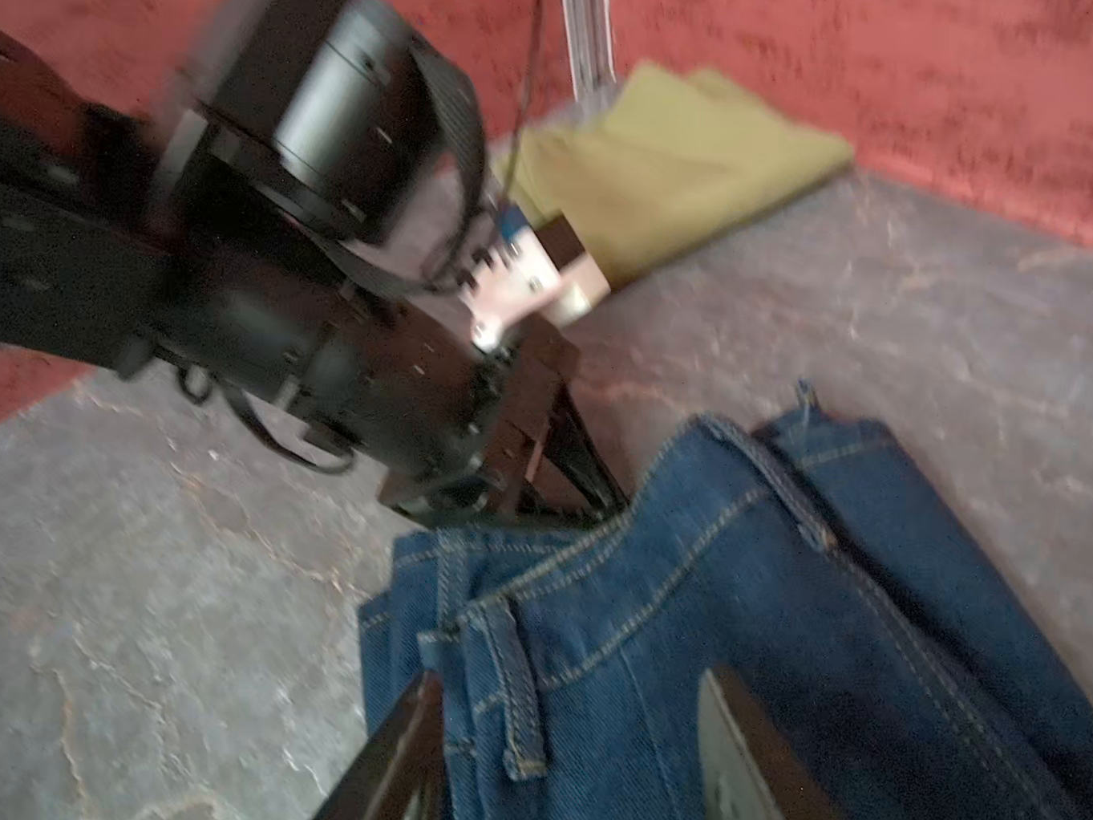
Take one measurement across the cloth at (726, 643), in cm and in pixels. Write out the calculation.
True size ≈ 26.3 cm
Opposite edges: (360, 643), (1047, 643)
Size in pixels = 1047 - 360 = 687 px
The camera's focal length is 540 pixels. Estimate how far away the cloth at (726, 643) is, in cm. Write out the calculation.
Depth = focal length · true size / size in pixels = 540 · 26.3 / 687 = 20.7 cm
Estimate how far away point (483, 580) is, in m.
0.231
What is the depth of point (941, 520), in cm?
21.9
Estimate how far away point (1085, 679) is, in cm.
20.2
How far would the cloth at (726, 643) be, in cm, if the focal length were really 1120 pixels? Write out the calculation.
Depth = focal length · true size / size in pixels = 1120 · 26.3 / 687 = 42.9 cm
